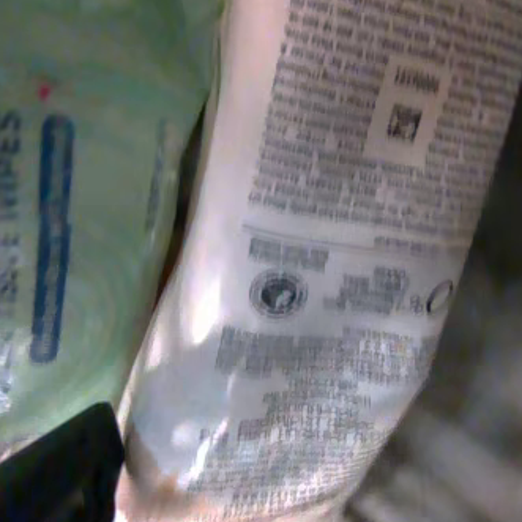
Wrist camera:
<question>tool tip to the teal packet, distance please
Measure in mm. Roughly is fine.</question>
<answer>79 mm</answer>
